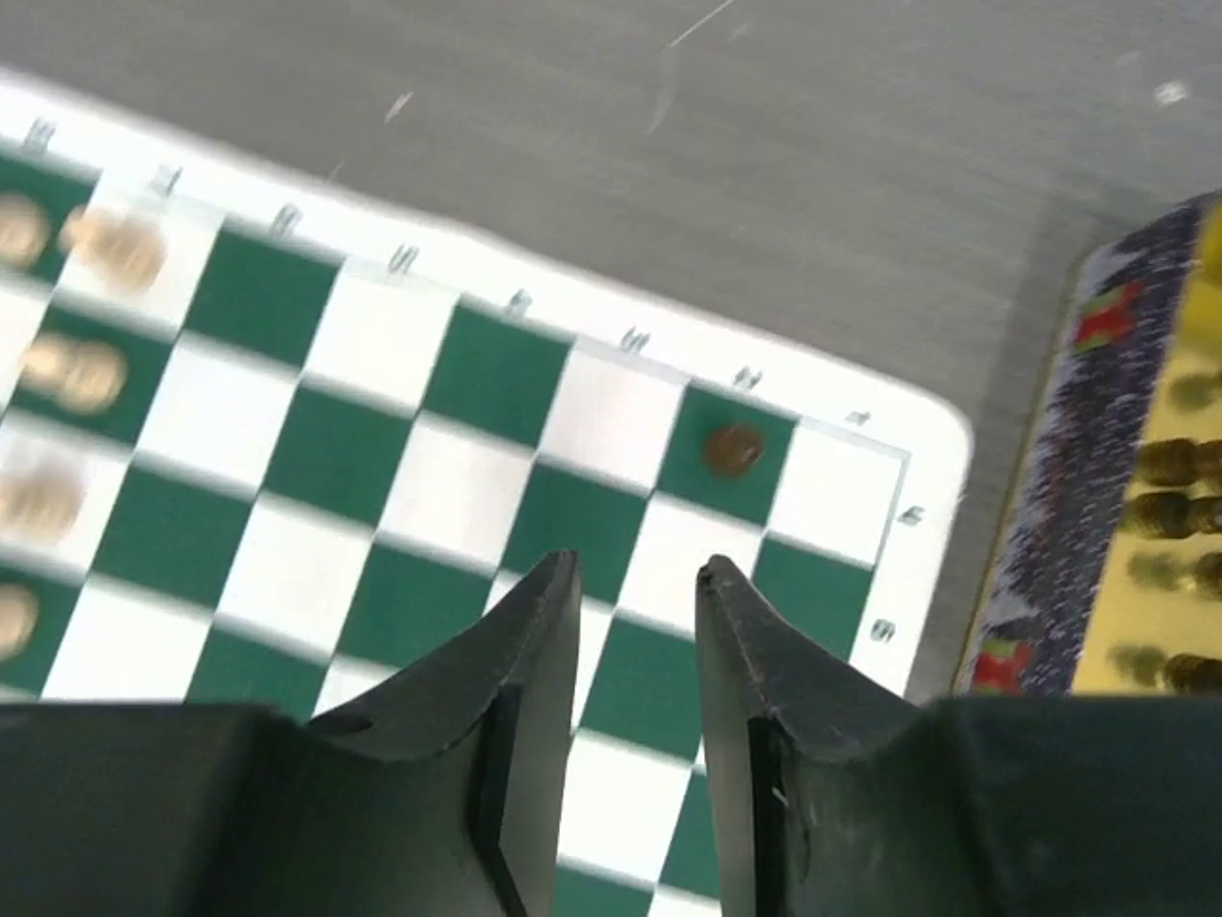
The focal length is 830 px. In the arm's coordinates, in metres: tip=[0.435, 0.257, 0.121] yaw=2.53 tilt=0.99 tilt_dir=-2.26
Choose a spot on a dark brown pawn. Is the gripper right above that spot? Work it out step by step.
Dark brown pawn: pixel (734, 447)
Spot straight below the gripper: (599, 566)
Offset right in the picture ≈ 0.039 m
Offset up in the picture ≈ 0.035 m
Picture right, in the arm's axes = (cos(yaw), sin(yaw)) = (cos(2.53), sin(2.53)) = (-0.819, 0.574)
Picture up, in the arm's axes = (-sin(yaw), cos(yaw)) = (-0.574, -0.819)
Move = offset right × picture right + offset up × picture up = 0.039 × (-0.819, 0.574) + 0.035 × (-0.574, -0.819) = (-0.052, -0.006) m
Goal = tip + move = (0.435, 0.257) + (-0.052, -0.006) = (0.383, 0.251) m
Length of the move = √((-0.052)² + (-0.006)²) = 0.052 m
Lined up (within 0.02 m)? 0.052 ≥ 0.02, so no
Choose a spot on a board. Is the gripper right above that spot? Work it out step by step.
Board: pixel (413, 409)
Spot straight below the gripper: (599, 566)
Offset right in the picture ≈ -0.056 m
Offset up in the picture ≈ 0.046 m
Picture right, in the arm's axes = (cos(yaw), sin(yaw)) = (cos(2.53), sin(2.53)) = (-0.819, 0.574)
Picture up, in the arm's axes = (-sin(yaw), cos(yaw)) = (-0.574, -0.819)
Move = offset right × picture right + offset up × picture up = -0.056 × (-0.819, 0.574) + 0.046 × (-0.574, -0.819) = (0.019, -0.070) m
Goal = tip + move = (0.435, 0.257) + (0.019, -0.070) = (0.454, 0.187) m
Length of the move = √(0.019² + (-0.070)²) = 0.073 m
Lined up (within 0.02 m)? 0.073 ≥ 0.02, so no
